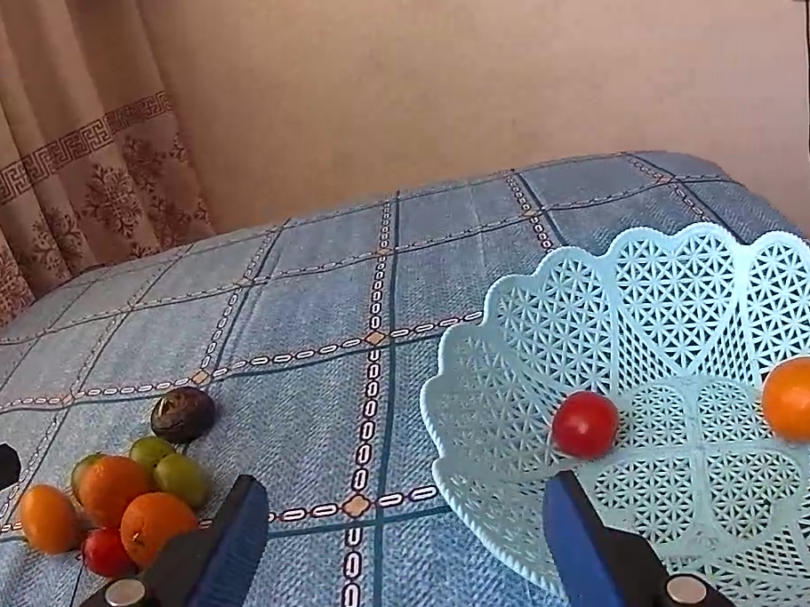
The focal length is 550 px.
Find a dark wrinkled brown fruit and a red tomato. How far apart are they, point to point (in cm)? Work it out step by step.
Dark wrinkled brown fruit: at (186, 411), depth ≈ 30.2 cm
Red tomato: at (586, 423), depth ≈ 21.4 cm
Offset in the image plane ≈ 20.3 cm
Depth offset = 30.2 - 21.4 = 8.8 cm
Distance = √(offset in the image plane² + depth offset²) = √(20.3² + 8.8²) = 22.1 cm
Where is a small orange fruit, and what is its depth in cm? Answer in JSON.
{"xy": [808, 391], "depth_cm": 17.2}
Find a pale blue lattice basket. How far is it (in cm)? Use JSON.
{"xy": [675, 327], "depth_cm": 25.7}
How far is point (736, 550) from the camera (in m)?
0.164
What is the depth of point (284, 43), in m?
1.017
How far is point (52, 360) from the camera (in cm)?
42.5
